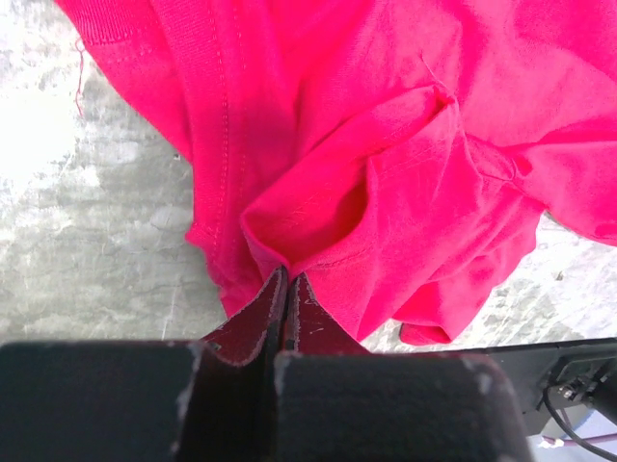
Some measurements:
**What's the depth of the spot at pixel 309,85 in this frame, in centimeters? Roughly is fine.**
Maybe 15cm.

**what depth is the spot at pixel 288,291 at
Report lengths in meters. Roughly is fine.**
Somewhere near 0.12m.

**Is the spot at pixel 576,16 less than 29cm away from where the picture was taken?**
Yes

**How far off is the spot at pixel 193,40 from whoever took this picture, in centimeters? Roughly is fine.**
I'd estimate 13cm.

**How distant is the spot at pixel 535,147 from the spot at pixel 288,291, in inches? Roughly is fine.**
About 7in, straight-line.

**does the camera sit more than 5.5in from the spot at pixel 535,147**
Yes

